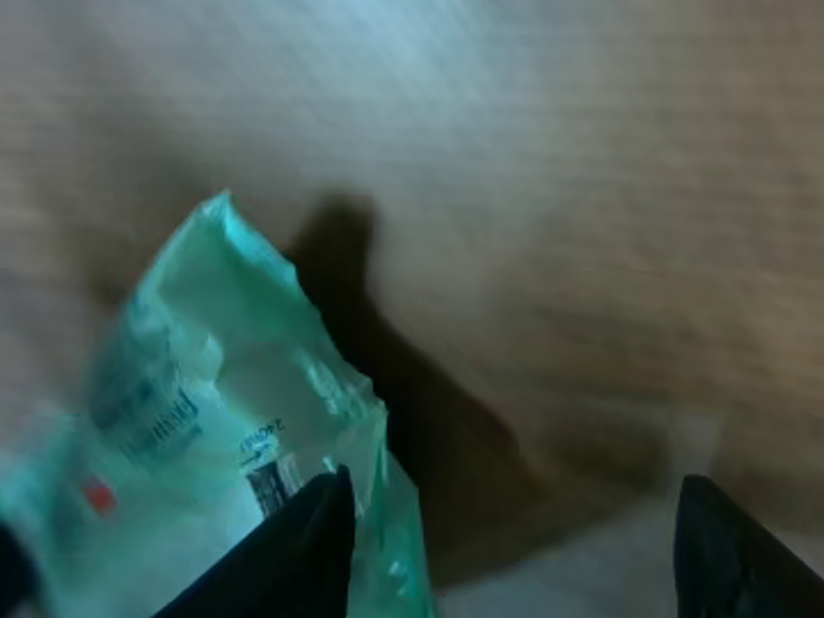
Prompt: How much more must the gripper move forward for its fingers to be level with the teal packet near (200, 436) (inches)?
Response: 0.4 in.

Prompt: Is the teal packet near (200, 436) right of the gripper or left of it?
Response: Left.

